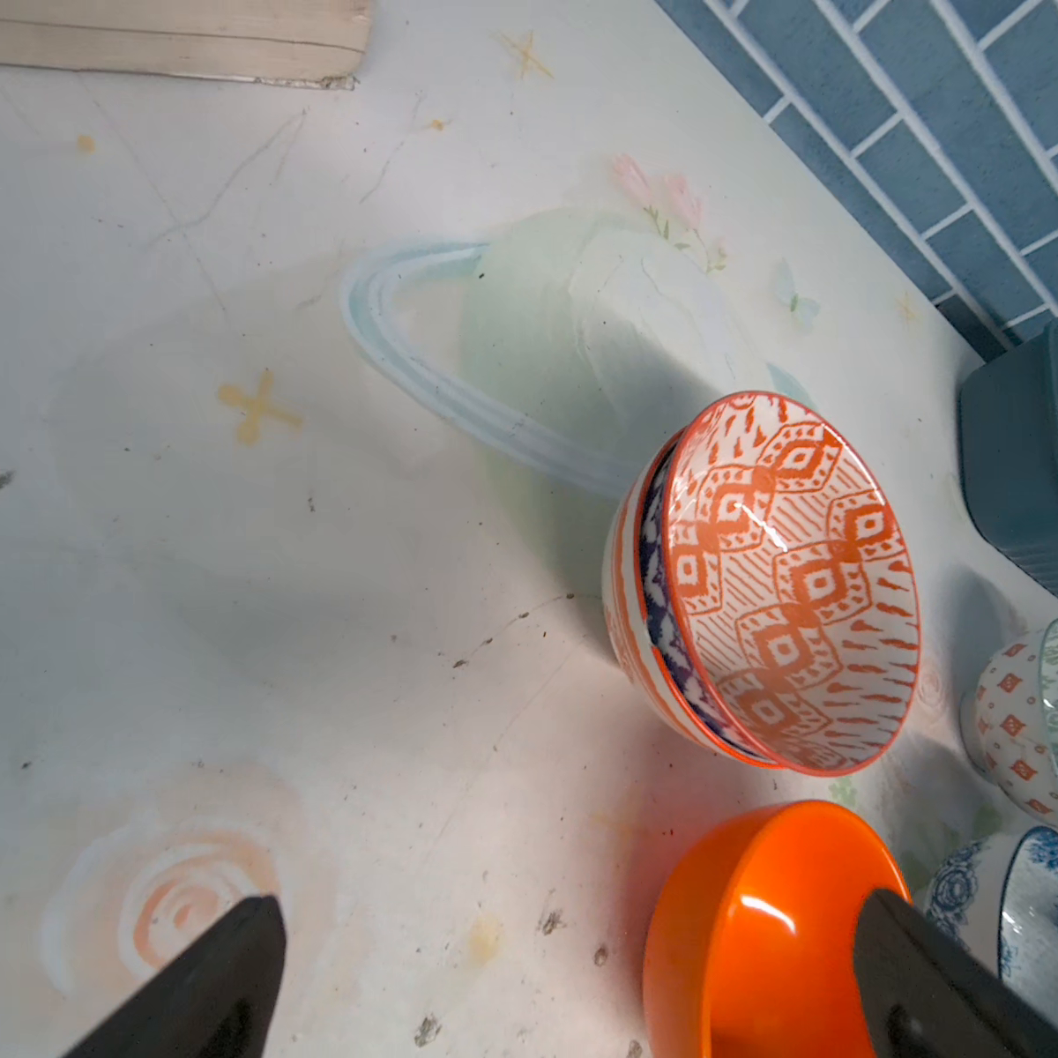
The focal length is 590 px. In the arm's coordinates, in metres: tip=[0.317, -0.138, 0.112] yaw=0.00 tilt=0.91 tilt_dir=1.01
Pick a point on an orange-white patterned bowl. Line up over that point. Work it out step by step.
Orange-white patterned bowl: pixel (791, 584)
Spot straight below the gripper: (374, 825)
Gap right in the image ~ 0.149 m
Gap up in the image ~ 0.079 m
Image right, in the arm's axes = (cos(yaw), sin(yaw)) = (cos(0.00), sin(0.00)) = (1.000, 0.000)
Image up, in the arm's axes = (-sin(yaw), cos(yaw)) = (0.000, 1.000)
Move = gap right * image right + gap up * image up = 0.149 * (1.000, 0.000) + 0.079 * (0.000, 1.000) = (0.149, 0.079) m
New position = tip + move = (0.317, -0.138) + (0.149, 0.079) = (0.466, -0.059) m
Length of the move = sqrt(0.149**2 + 0.079**2) = 0.169 m
Lined up before the move (within 0.02 m)? 0.169 >= 0.02, so no
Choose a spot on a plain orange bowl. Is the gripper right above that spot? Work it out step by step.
Plain orange bowl: pixel (756, 925)
Spot straight below the gripper: (374, 825)
Gap right in the image ~ 0.150 m
Gap up in the image ~ -0.045 m
Image right, in the arm's axes = (cos(yaw), sin(yaw)) = (cos(0.00), sin(0.00)) = (1.000, 0.000)
Image up, in the arm's axes = (-sin(yaw), cos(yaw)) = (0.000, 1.000)
Move = gap right * image right + gap up * image up = 0.150 * (1.000, 0.000) + (-0.045) * (0.000, 1.000) = (0.150, -0.045) m
New position = tip + move = (0.317, -0.138) + (0.150, -0.045) = (0.467, -0.183) m
Length of the move = sqrt(0.150**2 + (-0.045)**2) = 0.157 m
Lined up (within 0.02 m)? 0.157 >= 0.02, so no
